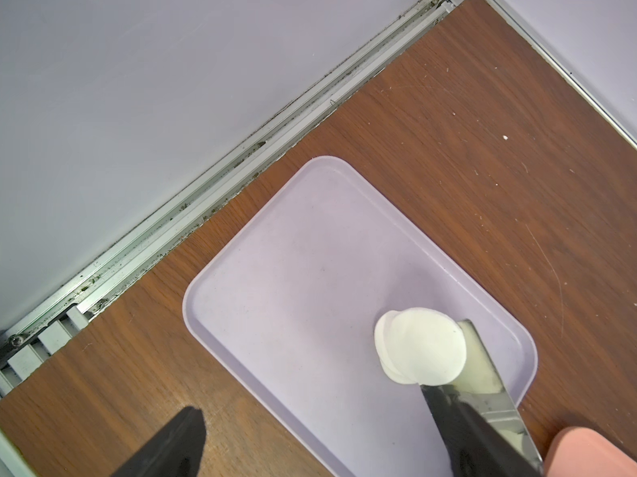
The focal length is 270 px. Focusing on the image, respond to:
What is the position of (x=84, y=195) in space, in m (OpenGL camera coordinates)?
(-0.196, 0.034, -0.223)

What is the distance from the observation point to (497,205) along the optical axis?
1.129 feet

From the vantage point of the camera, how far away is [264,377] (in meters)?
0.250

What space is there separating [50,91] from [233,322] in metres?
0.201

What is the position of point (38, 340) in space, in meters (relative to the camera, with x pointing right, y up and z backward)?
(-0.275, -0.094, -0.252)

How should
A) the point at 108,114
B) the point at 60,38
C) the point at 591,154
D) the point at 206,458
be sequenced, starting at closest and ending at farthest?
the point at 60,38 < the point at 108,114 < the point at 206,458 < the point at 591,154

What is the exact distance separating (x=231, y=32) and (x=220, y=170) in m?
0.140

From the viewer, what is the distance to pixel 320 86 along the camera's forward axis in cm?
36.8

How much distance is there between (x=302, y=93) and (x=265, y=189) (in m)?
0.145

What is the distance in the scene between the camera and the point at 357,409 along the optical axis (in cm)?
25.5

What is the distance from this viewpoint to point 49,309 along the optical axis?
0.853 ft

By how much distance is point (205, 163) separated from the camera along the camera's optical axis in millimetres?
309

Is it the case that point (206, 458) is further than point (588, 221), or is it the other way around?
point (588, 221)

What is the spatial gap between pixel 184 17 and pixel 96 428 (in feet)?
1.030

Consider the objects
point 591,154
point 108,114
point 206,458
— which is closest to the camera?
point 108,114

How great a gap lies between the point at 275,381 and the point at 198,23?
27.9 centimetres

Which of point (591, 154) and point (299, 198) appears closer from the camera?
point (299, 198)

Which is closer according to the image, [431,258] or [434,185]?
[431,258]

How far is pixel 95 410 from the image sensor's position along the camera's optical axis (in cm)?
22.4

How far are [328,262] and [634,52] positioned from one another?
47.1 cm

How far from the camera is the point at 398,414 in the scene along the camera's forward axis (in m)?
0.259

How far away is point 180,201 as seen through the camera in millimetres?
310

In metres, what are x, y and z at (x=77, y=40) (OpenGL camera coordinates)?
(-0.134, 0.102, -0.153)
